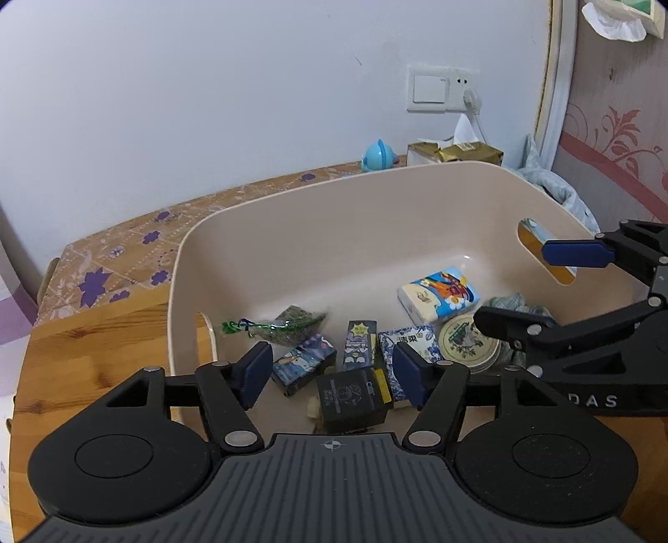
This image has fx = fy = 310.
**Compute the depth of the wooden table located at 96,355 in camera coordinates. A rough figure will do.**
About 27cm.

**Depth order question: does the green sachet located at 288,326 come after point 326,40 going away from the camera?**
No

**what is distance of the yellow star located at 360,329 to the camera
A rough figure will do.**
About 25cm from the camera.

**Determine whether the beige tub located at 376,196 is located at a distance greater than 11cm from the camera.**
Yes

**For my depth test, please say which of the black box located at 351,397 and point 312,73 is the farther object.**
It's point 312,73.

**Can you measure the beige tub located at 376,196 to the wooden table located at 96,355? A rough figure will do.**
Around 34cm.

